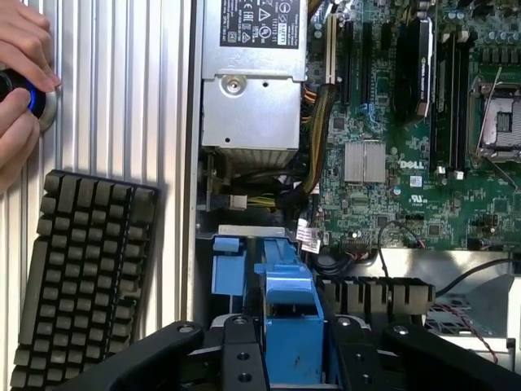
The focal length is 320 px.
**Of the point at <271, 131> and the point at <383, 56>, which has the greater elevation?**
point at <271, 131>

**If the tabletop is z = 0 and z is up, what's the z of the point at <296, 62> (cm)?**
16.6

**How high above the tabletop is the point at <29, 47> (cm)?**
4.9

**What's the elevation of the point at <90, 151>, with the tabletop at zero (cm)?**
0.0

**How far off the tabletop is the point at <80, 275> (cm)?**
2.8

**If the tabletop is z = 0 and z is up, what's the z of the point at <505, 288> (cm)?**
8.7

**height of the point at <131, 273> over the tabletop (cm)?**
3.2

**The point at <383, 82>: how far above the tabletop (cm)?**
1.6

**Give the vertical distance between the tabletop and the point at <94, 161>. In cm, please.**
0.0

